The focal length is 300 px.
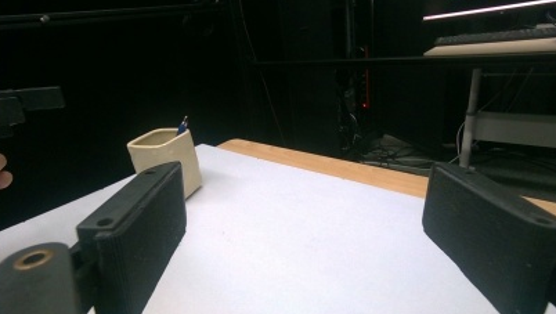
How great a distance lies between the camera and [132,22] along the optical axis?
1174 millimetres

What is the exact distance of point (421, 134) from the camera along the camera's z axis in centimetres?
187.1

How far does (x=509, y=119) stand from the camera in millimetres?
1445

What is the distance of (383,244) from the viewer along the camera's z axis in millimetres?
359

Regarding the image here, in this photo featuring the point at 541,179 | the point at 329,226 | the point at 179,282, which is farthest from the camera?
the point at 541,179

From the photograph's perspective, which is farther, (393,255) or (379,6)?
(379,6)

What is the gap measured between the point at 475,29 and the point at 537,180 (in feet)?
2.812

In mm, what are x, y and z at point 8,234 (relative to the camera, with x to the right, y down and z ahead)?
(-432, 125, 471)

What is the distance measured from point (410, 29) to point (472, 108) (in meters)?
0.605

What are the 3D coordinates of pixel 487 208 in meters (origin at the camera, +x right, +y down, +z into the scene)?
(0.051, 0.012, 0.073)

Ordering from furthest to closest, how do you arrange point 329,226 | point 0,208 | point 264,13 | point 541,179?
point 541,179
point 264,13
point 0,208
point 329,226

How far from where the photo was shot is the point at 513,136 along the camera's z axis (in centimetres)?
145.9

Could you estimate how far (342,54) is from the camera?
210.5 cm

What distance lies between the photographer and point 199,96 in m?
1.478

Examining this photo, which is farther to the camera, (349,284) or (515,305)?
(349,284)

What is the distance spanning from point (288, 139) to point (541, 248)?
164.2cm

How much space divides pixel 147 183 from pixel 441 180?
0.085 metres

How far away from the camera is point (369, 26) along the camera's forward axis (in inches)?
77.97

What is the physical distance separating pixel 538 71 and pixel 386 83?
78.4cm

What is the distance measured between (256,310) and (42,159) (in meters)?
1.091

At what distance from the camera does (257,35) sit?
57.83 inches

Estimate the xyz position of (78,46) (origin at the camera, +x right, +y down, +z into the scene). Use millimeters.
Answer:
(-710, -393, 1046)

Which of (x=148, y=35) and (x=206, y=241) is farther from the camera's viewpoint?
(x=148, y=35)
